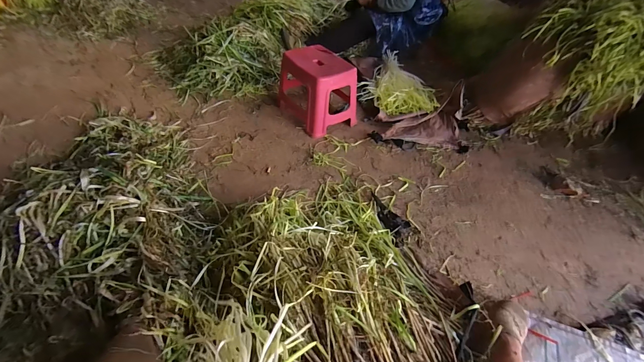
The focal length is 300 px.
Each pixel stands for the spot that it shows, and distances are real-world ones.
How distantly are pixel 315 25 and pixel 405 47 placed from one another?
560mm

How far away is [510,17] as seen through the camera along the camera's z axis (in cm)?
185.1

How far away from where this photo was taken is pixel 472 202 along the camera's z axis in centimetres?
108.5

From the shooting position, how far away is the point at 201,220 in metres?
0.92

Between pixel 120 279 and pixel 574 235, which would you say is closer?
pixel 120 279

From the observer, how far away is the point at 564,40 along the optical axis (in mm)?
1095

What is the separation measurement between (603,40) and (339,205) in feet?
3.45

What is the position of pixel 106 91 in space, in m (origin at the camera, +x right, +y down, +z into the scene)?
(-1.029, -0.427, 1.429)

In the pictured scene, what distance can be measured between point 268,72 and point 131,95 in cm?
66.2

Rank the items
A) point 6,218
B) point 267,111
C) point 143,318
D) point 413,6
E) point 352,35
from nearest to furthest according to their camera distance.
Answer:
point 143,318 < point 6,218 < point 267,111 < point 413,6 < point 352,35

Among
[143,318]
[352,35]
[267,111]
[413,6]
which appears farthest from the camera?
[352,35]

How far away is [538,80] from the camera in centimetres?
117.7

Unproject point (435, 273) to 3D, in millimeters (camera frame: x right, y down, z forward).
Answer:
(326, 266, 859)

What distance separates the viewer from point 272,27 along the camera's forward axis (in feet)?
5.83

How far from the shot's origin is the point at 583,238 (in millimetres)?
1003

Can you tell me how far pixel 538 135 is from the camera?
1.38 m

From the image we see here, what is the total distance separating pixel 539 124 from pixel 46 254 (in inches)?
67.85

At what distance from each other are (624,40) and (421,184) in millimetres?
799

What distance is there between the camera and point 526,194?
1.11m

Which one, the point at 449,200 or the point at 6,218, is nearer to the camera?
the point at 6,218

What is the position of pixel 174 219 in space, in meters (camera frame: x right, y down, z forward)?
(-0.424, 0.110, 0.861)

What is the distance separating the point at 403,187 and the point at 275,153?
52.3 cm

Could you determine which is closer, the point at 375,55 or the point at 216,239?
the point at 216,239
